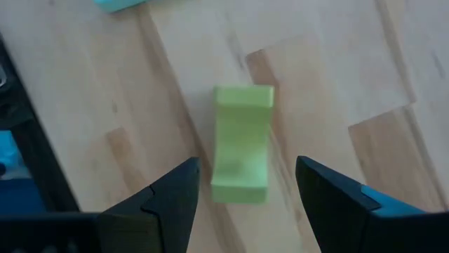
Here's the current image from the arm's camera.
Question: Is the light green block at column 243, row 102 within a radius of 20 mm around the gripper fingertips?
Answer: no

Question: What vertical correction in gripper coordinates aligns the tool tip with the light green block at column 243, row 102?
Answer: up: 26 mm

